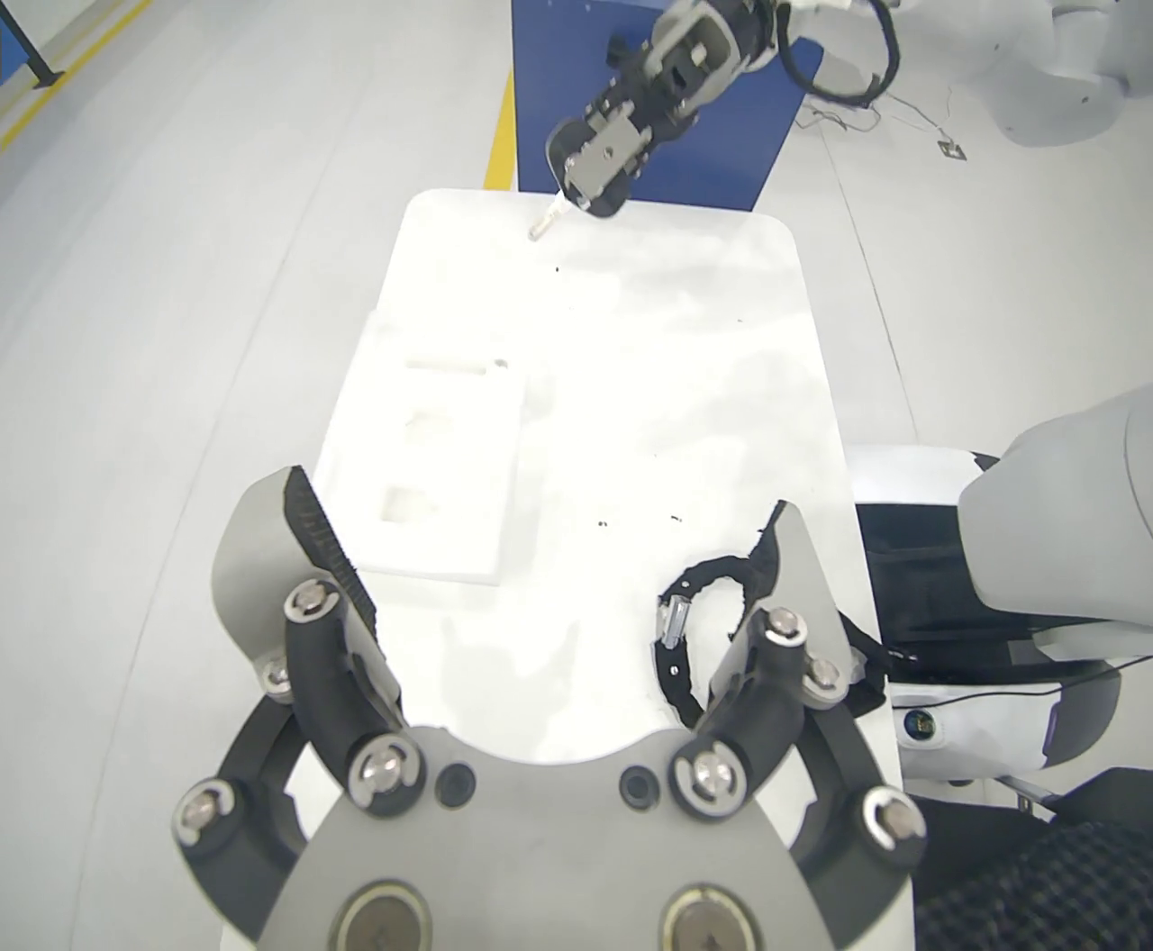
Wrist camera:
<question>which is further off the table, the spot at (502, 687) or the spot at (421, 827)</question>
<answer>the spot at (421, 827)</answer>
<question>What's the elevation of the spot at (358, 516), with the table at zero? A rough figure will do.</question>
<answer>4 cm</answer>
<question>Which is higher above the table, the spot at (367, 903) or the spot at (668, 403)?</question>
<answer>the spot at (367, 903)</answer>
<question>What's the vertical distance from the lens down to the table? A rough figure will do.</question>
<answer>44 cm</answer>
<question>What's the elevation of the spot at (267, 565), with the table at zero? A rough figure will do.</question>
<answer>35 cm</answer>
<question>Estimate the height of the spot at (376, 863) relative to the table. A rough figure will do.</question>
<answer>37 cm</answer>
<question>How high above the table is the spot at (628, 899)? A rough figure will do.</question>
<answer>38 cm</answer>
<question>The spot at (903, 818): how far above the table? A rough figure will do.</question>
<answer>37 cm</answer>
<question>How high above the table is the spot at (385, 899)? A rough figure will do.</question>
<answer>38 cm</answer>
